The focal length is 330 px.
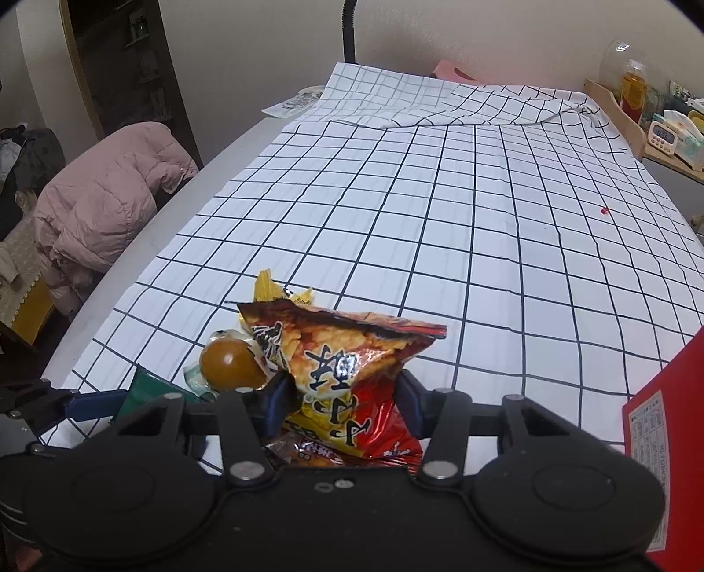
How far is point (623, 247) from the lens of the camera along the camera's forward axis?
26.3 cm

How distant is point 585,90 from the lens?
567mm

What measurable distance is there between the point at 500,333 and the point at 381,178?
0.777ft

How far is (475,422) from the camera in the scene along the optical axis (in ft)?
0.272

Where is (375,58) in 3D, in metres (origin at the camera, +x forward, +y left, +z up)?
(0.709, -0.082, 0.653)

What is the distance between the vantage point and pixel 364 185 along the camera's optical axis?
1.181 feet

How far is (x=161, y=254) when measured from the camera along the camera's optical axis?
316 millimetres

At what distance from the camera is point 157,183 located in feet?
2.494

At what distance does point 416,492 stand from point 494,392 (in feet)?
0.530

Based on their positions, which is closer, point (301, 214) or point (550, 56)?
point (301, 214)

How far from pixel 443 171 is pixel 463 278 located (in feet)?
0.617

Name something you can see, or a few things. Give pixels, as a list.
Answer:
- red box [665,440]

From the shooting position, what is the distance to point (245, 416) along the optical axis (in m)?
0.078

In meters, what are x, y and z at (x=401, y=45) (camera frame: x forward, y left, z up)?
(0.666, -0.149, 0.673)

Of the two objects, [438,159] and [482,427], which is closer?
[482,427]

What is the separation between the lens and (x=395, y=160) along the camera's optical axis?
39.8 cm

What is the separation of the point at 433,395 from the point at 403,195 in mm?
283

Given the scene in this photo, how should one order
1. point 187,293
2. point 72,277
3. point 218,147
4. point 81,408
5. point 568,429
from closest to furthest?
point 568,429, point 81,408, point 187,293, point 72,277, point 218,147
